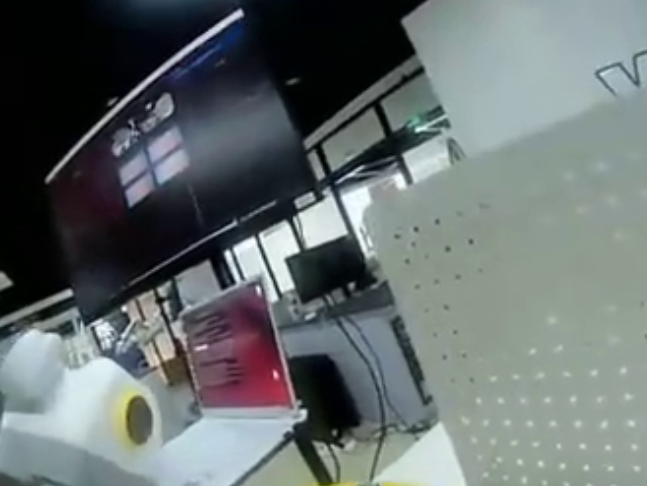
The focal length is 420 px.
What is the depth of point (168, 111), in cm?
60.5
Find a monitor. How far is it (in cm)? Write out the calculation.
Pixel: (333, 266)
Opposite edges: (320, 244), (335, 289)
Span in pixels = sqrt((335 - 320)^2 + (289 - 244)^2) = 47 px
Physical span ≈ 35.1 cm
Distance from the camera = focal length * physical span / span in pixels = 420 * 35.1 / 47 = 313.7 cm
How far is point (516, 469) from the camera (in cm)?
39.0
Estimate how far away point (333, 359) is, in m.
2.764
